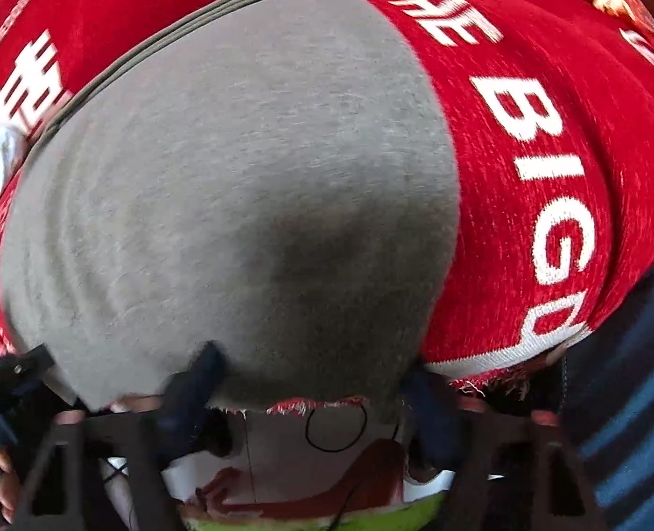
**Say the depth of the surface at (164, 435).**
Looking through the camera, the surface at (164, 435) is about 0.058 meters away.

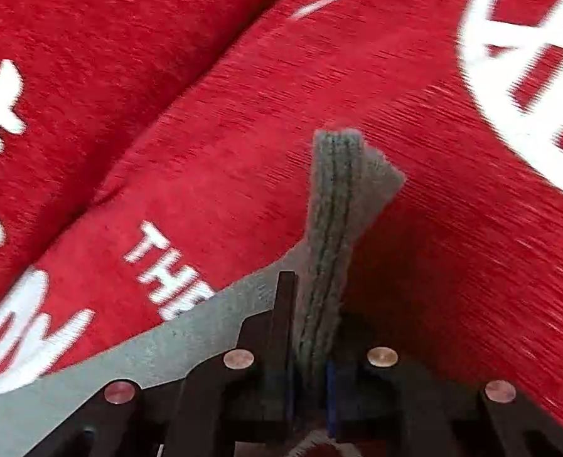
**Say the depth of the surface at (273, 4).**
Looking through the camera, the surface at (273, 4) is about 0.286 meters away.

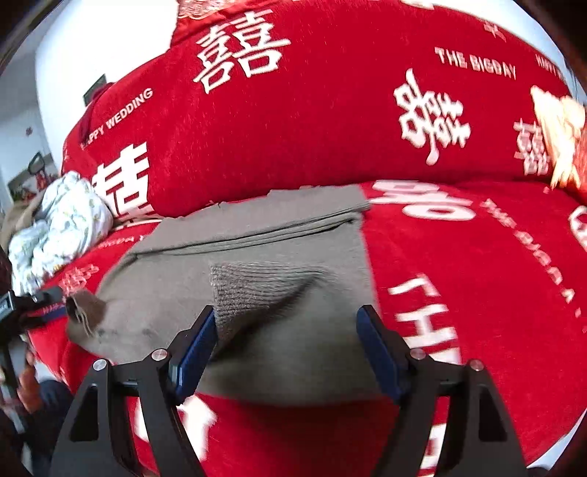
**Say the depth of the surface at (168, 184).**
Looking through the camera, the surface at (168, 184) is about 0.523 meters away.

